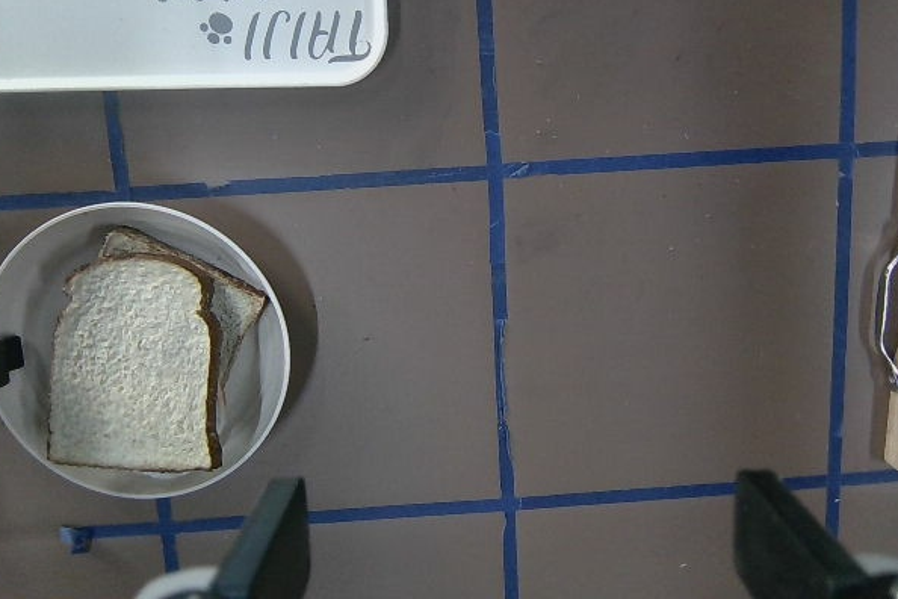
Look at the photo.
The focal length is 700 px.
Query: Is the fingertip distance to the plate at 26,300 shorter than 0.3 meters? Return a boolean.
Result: false
